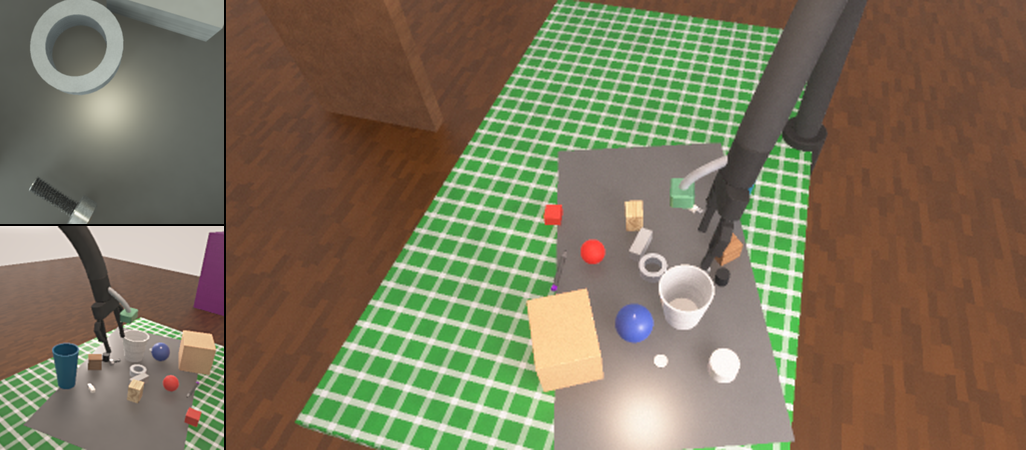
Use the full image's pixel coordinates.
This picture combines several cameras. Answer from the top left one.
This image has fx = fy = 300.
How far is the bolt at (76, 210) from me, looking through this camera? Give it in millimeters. Around 155 mm.
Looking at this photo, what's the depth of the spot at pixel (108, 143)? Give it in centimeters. Looks like 17.4 cm.
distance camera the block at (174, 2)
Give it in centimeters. Somewhere near 15.1 cm.
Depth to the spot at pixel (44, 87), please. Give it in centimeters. 17.5 cm or so.
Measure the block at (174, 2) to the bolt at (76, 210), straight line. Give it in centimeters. Around 11.3 cm.
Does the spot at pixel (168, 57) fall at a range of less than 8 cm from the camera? No.
